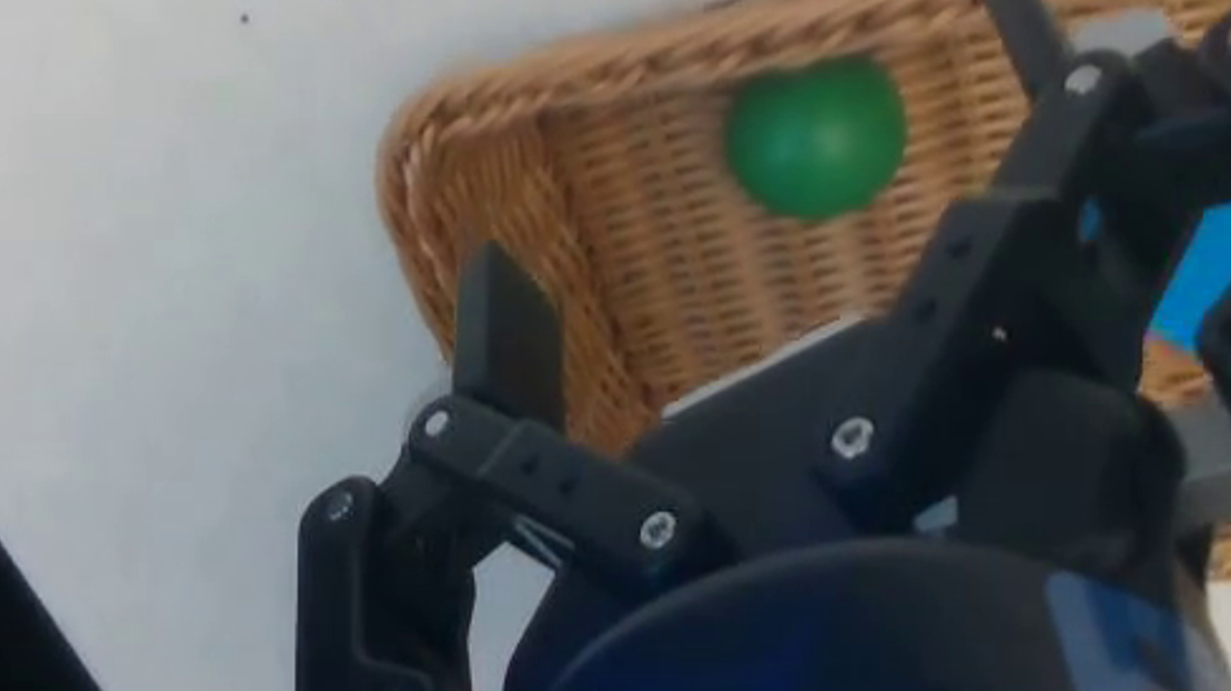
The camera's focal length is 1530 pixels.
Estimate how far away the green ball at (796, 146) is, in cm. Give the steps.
Physical size ~ 4.4 cm
Edge pixels: (730, 162), (905, 121)
Apparent size = sqrt((905 - 730)**2 + (162 - 121)**2) = 180 px
Distance from the camera = focal length * physical size / apparent size = 1530 * 4.4 / 180 = 37.4 cm
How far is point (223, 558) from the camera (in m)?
0.564
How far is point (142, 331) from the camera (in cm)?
50.5
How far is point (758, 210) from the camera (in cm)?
42.3
